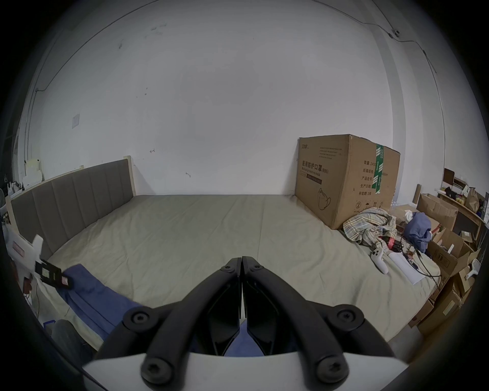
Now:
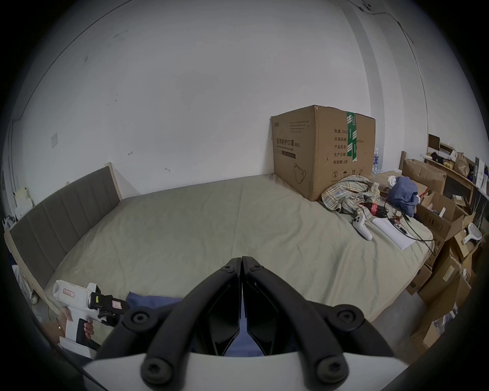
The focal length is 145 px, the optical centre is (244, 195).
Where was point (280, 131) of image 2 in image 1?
[308, 154]
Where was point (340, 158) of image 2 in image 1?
[365, 190]
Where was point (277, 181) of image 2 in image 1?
[298, 204]
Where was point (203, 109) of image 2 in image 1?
[233, 120]
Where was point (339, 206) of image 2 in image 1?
[360, 238]
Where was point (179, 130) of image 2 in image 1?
[206, 137]
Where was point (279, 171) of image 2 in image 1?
[300, 194]
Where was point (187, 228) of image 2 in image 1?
[206, 241]
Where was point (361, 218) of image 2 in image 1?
[380, 252]
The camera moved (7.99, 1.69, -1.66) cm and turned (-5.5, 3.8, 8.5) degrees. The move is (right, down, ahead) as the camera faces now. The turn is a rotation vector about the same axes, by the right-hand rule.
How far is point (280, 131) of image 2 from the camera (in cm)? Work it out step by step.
Match in image 1: (308, 154)
Lens distortion: too large to triangulate
Estimated depth ≈ 95.6 cm
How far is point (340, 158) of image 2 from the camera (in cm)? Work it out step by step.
Match in image 1: (365, 190)
Lens distortion: too large to triangulate
Estimated depth ≈ 64.3 cm
